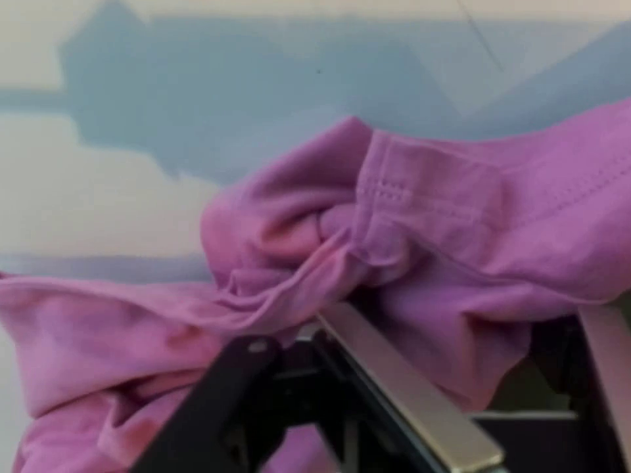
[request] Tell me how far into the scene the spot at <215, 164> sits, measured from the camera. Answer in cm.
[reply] 16.3 centimetres or so.
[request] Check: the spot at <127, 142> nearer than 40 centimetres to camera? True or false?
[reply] True
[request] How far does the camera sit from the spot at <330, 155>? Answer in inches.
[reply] The depth is 5.4 inches.
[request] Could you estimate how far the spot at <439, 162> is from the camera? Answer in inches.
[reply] About 4.9 inches.
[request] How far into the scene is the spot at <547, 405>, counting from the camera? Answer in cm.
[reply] Maybe 16.9 centimetres.
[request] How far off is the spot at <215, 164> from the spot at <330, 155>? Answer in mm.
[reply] About 46 millimetres apart.
